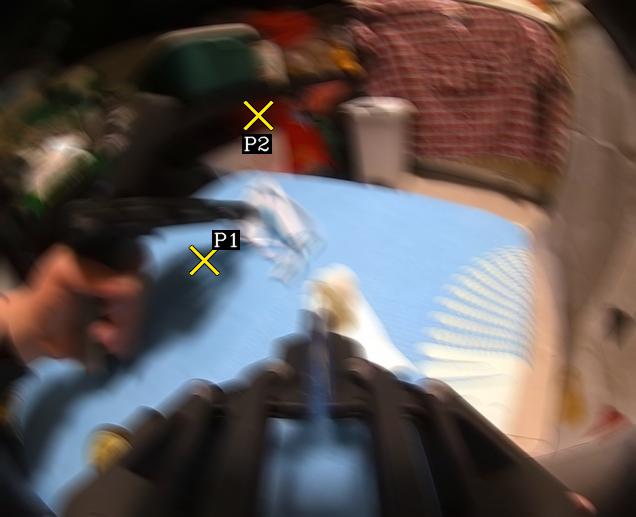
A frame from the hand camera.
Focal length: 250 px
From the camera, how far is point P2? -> 57 cm
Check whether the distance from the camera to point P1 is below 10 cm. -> no
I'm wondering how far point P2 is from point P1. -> 52 cm
